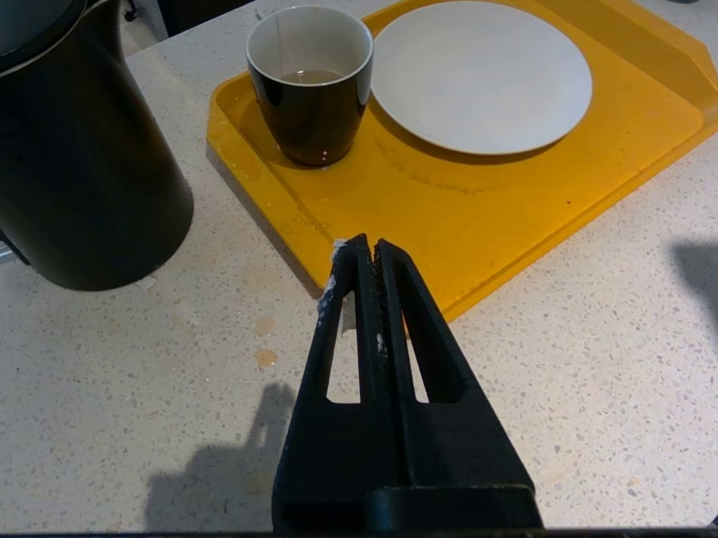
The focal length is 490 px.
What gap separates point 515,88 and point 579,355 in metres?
0.246

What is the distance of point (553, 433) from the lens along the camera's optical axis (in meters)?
0.304

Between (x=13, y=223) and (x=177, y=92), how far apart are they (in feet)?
0.721

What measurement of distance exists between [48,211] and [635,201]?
16.46 inches

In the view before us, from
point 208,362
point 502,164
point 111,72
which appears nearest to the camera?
point 111,72

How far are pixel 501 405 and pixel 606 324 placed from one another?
0.098m

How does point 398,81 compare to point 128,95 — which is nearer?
point 128,95

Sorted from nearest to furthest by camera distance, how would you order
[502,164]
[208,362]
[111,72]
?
[111,72]
[208,362]
[502,164]

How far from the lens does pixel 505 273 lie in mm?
350

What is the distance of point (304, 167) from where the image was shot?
1.297ft

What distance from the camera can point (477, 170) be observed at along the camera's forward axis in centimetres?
40.5

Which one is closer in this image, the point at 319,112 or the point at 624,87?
the point at 319,112

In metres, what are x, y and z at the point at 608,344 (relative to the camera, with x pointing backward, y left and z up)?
(-0.335, -0.167, -0.051)

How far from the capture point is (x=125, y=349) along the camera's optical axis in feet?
1.027

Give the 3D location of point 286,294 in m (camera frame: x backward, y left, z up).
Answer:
(-0.339, 0.052, -0.017)

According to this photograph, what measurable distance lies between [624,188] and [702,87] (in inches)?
5.62

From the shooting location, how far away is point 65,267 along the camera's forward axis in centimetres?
30.7

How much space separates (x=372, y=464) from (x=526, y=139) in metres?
0.387

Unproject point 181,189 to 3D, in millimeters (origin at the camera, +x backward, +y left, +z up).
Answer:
(-348, 130, 59)

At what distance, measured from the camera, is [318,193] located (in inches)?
15.09

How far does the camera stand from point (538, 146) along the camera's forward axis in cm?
40.3

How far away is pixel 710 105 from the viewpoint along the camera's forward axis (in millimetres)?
442

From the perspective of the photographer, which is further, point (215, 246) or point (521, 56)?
point (521, 56)
